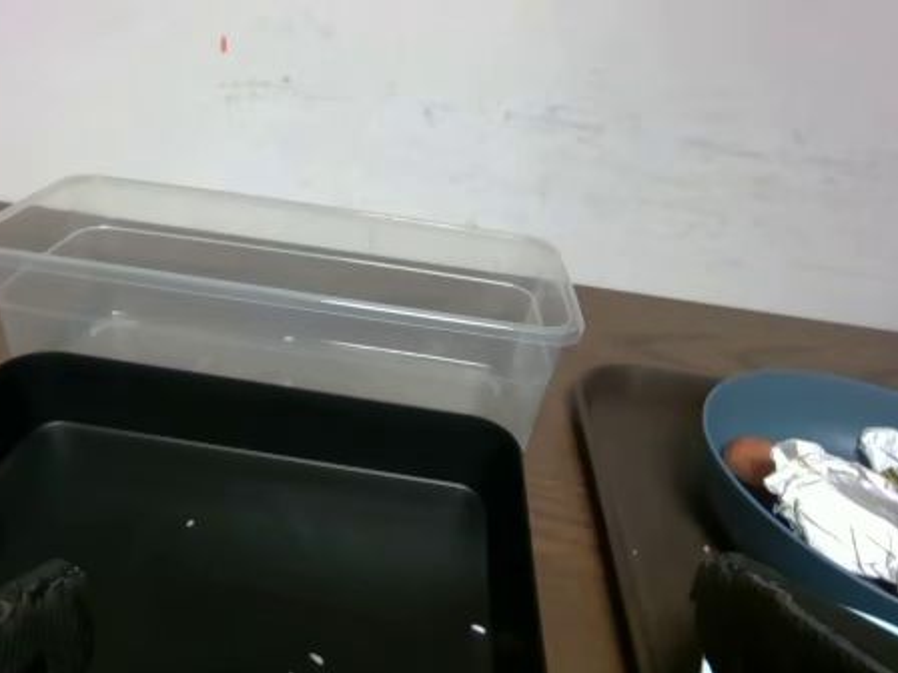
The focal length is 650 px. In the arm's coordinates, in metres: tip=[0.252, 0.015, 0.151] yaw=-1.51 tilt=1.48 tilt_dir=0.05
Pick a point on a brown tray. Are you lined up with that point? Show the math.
Brown tray: pixel (636, 401)
Spot straight below the gripper: below the image
Offset right in the image ~ 0.194 m
Offset up in the image ~ 0.310 m
Image right, in the arm's axes = (cos(yaw), sin(yaw)) = (cos(-1.51), sin(-1.51)) = (0.061, -0.998)
Image up, in the arm's axes = (-sin(yaw), cos(yaw)) = (0.998, 0.061)
Move = offset right * image right + offset up * image up = 0.194 * (0.061, -0.998) + 0.310 * (0.998, 0.061) = (0.321, -0.175) m
Goal = tip + move = (0.252, 0.015) + (0.321, -0.175) = (0.573, -0.160) m
Length of the move = sqrt(0.321**2 + (-0.175)**2) = 0.366 m
Lined up (within 0.02 m)? 0.366 >= 0.02, so no
